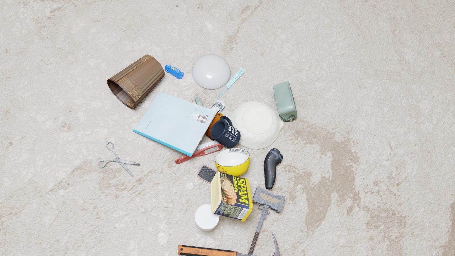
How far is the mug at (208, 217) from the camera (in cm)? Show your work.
Opposite edges: (206, 204), (206, 231)
True size across the line of sight ≈ 8.5 cm
Apparent size = 231 - 204 = 27 px
Focal length ≈ 330 px
Distance from the camera = focal length · true size / apparent size = 330 · 8.5 / 27 = 103.9 cm
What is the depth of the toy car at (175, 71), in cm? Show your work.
Opposite edges: (164, 66), (183, 76)
True size across the line of sight ≈ 8.1 cm
Apparent size = √((183 - 164)² + (76 - 66)²) = 21 px
Distance from the camera = focal length · true size / apparent size = 330 · 8.1 / 21 = 127.3 cm
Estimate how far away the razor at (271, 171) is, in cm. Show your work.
Opposite edges: (278, 149), (265, 187)
True size across the line of sight ≈ 13.6 cm
Apparent size = √((278 - 265)² + (187 - 149)²) = 40 px
Distance from the camera = focal length · true size / apparent size = 330 · 13.6 / 40 = 112.2 cm
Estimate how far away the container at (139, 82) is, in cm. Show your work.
Opposite edges: (116, 97), (155, 59)
True size across the line of sight ≈ 19.5 cm
Apparent size = √((155 - 116)² + (97 - 59)²) = 54 px
Distance from the camera = focal length · true size / apparent size = 330 · 19.5 / 54 = 119.2 cm
